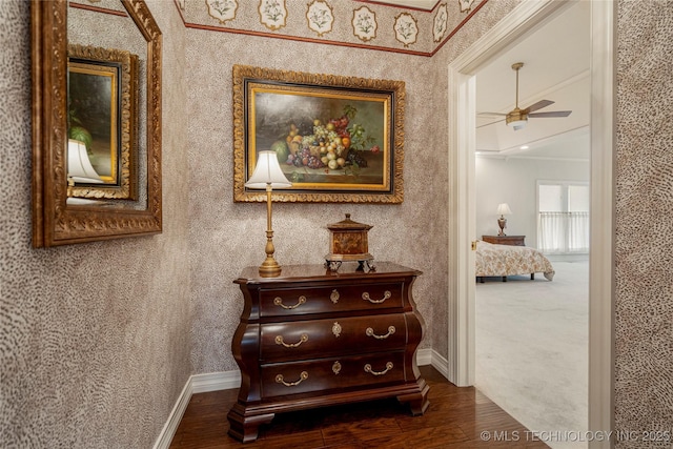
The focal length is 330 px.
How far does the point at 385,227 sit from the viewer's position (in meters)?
2.52

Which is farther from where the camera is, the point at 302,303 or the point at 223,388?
the point at 223,388

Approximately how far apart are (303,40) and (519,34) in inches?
54.9

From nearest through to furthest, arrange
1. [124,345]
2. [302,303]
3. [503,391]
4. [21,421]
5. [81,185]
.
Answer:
[21,421], [81,185], [124,345], [302,303], [503,391]

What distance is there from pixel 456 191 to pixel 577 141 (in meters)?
7.48

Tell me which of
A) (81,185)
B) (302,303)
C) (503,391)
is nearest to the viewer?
(81,185)

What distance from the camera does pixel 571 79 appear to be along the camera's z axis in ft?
13.5

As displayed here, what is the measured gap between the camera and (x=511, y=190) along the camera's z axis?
809 cm

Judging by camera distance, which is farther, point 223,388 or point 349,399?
point 223,388

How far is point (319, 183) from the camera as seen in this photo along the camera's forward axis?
236cm

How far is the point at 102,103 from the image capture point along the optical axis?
102cm

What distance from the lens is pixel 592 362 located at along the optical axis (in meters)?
1.32

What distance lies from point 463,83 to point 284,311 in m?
1.94

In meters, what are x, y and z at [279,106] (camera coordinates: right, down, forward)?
(-0.40, -0.82, 2.28)

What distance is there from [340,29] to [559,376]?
3.08 metres

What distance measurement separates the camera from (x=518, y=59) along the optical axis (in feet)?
11.8

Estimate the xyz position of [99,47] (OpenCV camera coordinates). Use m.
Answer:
(-0.72, -0.54, 0.99)

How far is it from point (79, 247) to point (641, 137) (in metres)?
1.84

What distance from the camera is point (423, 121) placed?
8.48 feet

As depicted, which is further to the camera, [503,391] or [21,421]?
[503,391]

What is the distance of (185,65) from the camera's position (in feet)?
7.05

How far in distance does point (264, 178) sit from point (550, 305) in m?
4.45

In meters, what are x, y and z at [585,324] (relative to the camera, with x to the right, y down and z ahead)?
(2.78, 1.12, 3.64)
